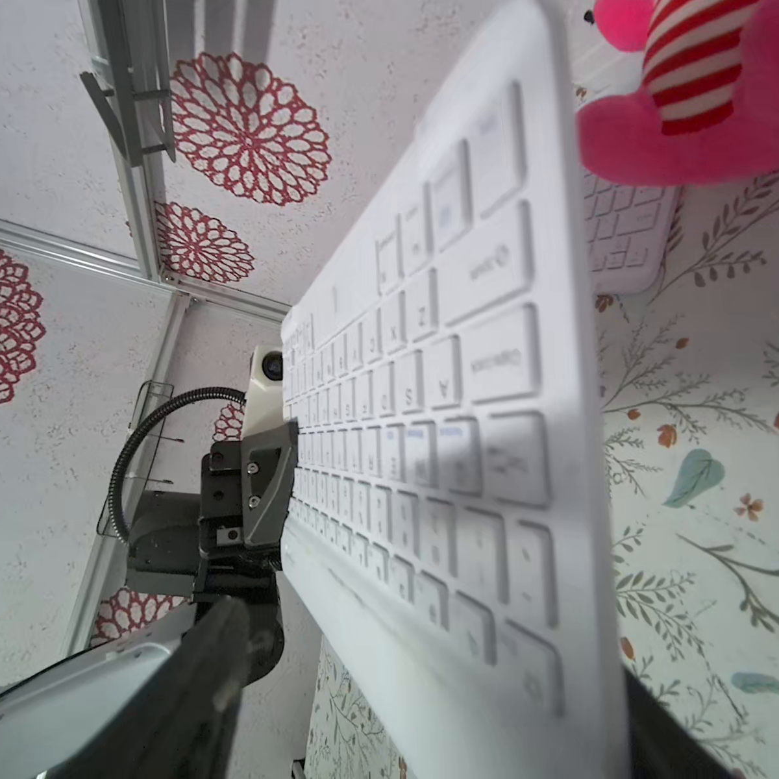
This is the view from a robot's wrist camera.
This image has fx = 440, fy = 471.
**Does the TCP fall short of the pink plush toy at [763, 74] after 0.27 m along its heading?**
No.

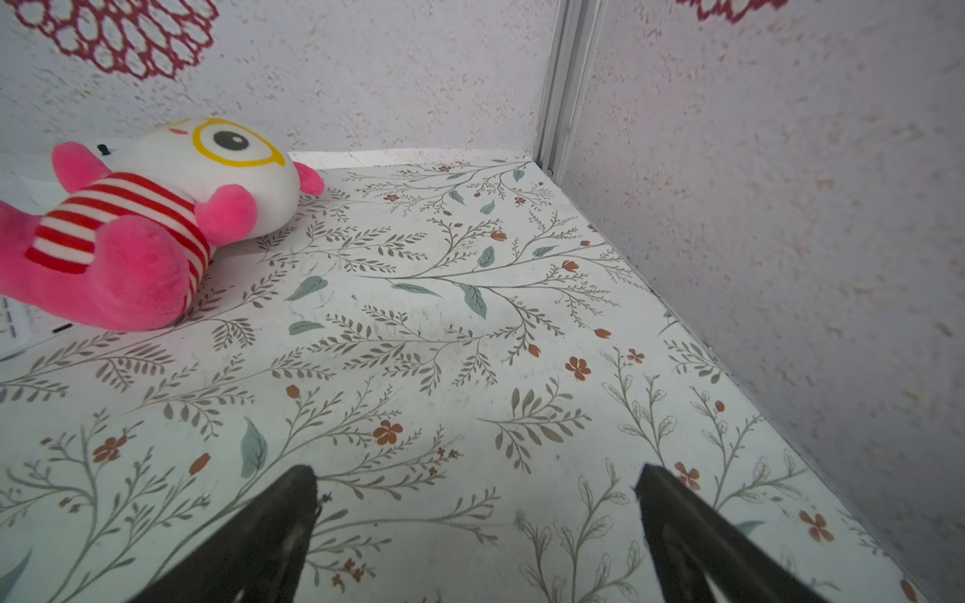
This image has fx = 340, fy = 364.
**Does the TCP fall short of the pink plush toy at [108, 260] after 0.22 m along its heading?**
No.

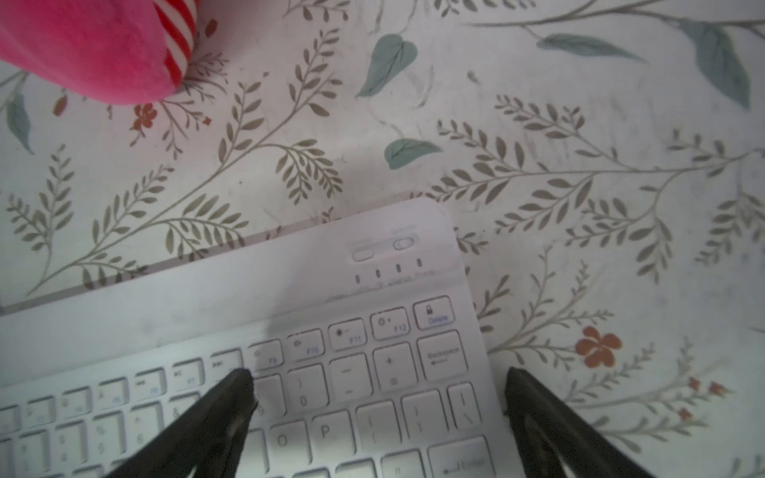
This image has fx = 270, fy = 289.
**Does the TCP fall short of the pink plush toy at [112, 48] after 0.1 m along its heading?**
No.

